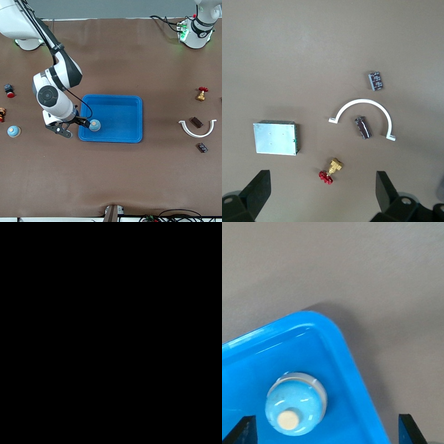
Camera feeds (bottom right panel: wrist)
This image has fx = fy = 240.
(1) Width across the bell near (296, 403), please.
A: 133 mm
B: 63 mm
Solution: B
